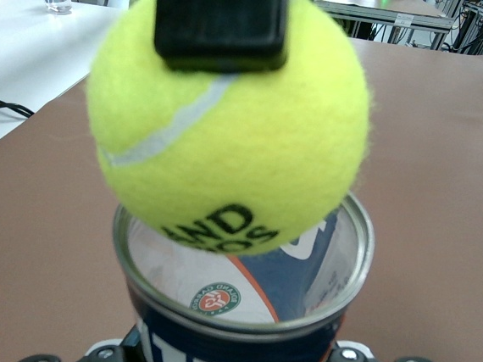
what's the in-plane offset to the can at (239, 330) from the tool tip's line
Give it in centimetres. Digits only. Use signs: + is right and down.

+0.7, -4.0

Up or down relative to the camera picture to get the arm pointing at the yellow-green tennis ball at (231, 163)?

up

